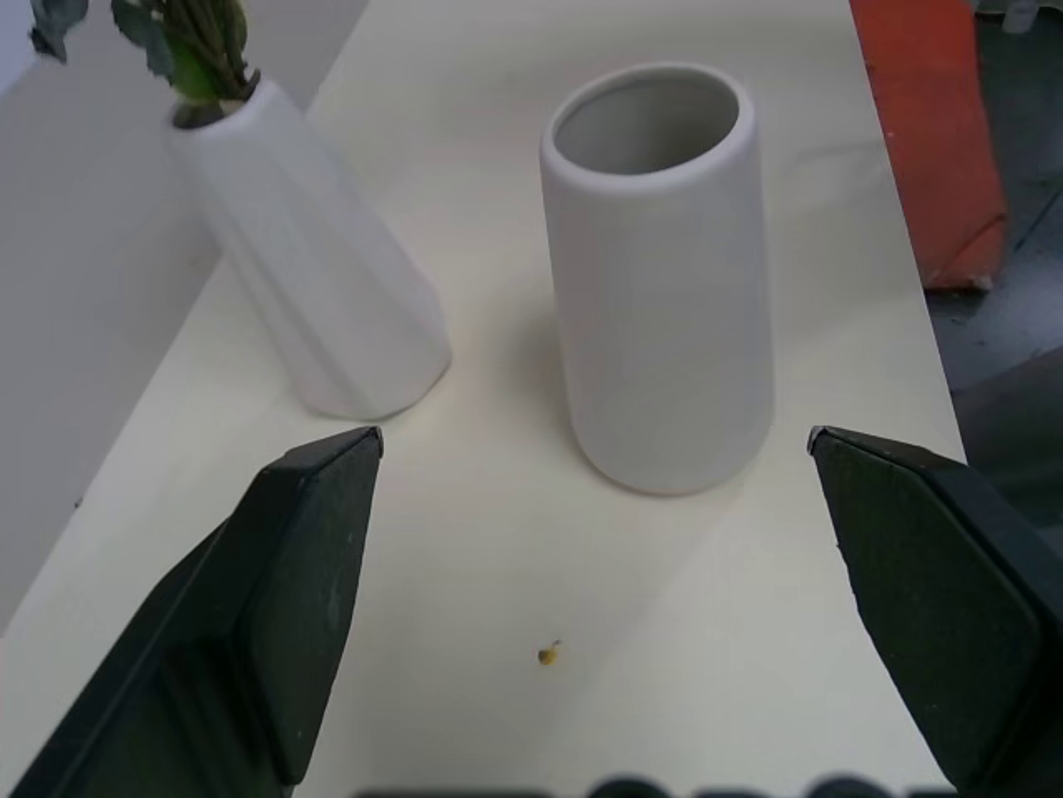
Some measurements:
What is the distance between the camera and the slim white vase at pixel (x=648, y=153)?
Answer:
The camera is 0.197m from the slim white vase at pixel (x=648, y=153).
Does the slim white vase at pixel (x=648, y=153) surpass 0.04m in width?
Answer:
Yep.
